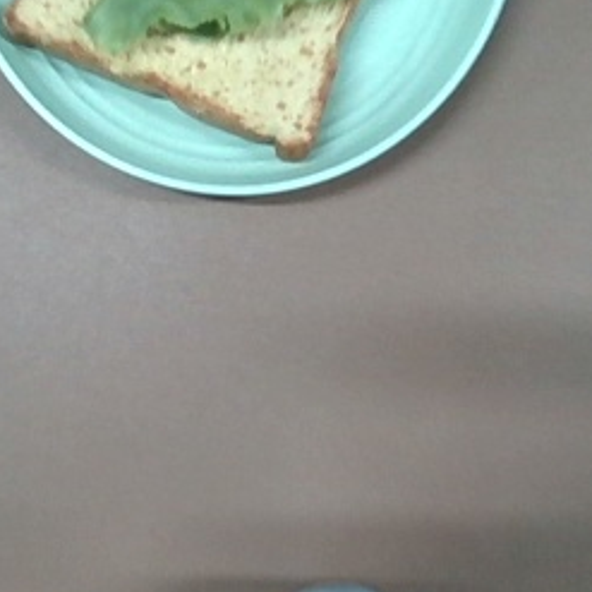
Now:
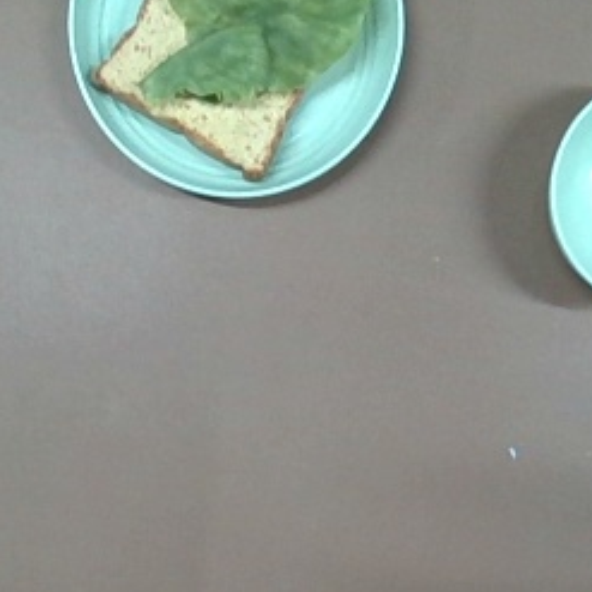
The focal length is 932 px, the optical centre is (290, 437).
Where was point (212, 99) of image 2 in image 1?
[210, 31]
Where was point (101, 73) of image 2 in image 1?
[17, 12]
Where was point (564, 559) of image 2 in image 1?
out of view
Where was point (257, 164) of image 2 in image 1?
[300, 131]
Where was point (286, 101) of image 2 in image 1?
[335, 17]
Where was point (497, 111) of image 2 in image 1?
out of view
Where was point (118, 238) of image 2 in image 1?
[89, 281]
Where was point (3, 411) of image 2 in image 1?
out of view
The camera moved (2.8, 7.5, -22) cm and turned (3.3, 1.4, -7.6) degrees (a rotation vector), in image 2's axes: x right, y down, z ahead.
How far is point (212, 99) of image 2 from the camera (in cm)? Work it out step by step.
In image 1: (210, 31)
Lens distortion: small
Without the rotation = (210, 31) rotated by (-3.3, -1.4, 7.6) degrees = (239, 84)
Parallax in x = 239 - 212 = 27 px
Pixels from centre = 239 - 290 = -51 px
Depth = (focal length * move right - pixels from centre * move ahead) / parallax = (932 * 2.8 - (-51) * (-22)) / 27 = (2609.6 - 1122) / 27 = 1487.6 / 27 = 55.1 cm
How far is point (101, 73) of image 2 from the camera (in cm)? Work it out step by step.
In image 1: (17, 12)
Lens distortion: small
Without the rotation = (17, 12) rotated by (-3.3, -1.4, 7.6) degrees = (54, 40)
Parallax in x = 54 - 101 = -47 px
Pixels from centre = 54 - 290 = -236 px
Depth = (focal length * move right - pixels from centre * move ahead) / parallax = (932 * 2.8 - (-236) * (-22)) / (-47) = (2609.6 - 5192) / (-47) = -2582.4 / (-47) = 54.9 cm
